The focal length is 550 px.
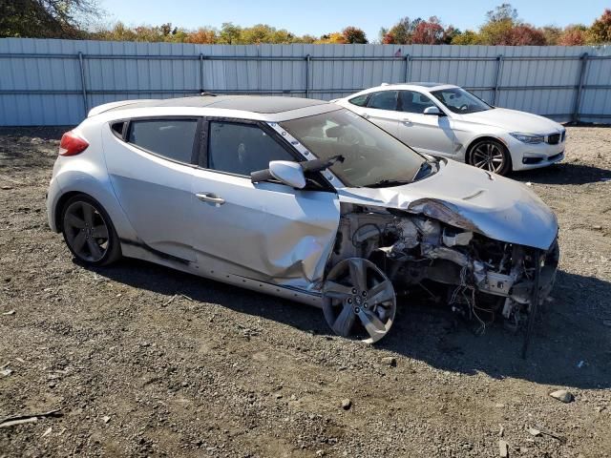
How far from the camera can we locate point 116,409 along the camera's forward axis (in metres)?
3.30

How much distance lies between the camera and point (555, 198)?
8414 millimetres

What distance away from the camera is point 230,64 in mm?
15648

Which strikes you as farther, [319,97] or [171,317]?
[319,97]

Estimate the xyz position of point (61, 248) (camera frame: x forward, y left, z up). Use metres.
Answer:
(5.93, 2.61, -0.21)

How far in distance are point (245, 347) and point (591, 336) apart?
8.51 ft

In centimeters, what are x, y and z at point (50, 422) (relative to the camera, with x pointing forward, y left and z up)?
(319, 147, -111)

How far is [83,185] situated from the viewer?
200 inches

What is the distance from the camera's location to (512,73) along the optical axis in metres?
17.2

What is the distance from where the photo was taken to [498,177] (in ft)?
15.9

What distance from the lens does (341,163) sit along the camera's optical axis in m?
4.29

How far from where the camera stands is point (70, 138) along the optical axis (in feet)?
17.3

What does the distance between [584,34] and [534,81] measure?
89.4 ft

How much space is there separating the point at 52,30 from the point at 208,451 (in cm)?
2335

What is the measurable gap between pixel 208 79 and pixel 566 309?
1302 centimetres

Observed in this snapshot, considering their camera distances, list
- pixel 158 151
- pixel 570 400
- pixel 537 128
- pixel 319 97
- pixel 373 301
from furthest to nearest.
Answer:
1. pixel 319 97
2. pixel 537 128
3. pixel 158 151
4. pixel 373 301
5. pixel 570 400

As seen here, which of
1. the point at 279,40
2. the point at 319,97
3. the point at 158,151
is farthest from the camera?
the point at 279,40

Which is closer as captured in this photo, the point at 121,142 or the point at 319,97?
the point at 121,142

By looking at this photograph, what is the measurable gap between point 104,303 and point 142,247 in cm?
59

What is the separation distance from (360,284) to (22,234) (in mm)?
4389

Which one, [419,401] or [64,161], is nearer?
[419,401]

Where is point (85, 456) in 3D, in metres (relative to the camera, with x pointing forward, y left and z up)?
(2.92, 1.16, -1.20)

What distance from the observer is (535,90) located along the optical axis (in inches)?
683
